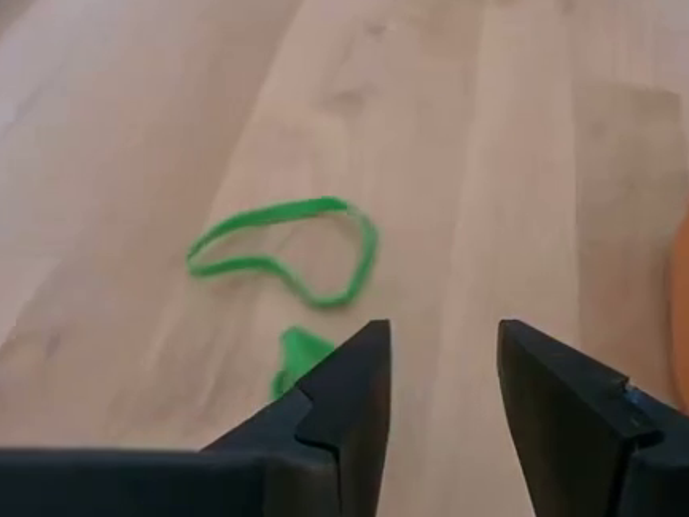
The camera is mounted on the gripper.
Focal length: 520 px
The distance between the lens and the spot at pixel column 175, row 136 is 22.6 cm.
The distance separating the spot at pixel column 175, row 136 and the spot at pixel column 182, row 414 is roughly 11.9 cm.
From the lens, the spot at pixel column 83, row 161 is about 22.2 cm away.
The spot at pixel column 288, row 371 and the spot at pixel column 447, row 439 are 5.4 cm apart.
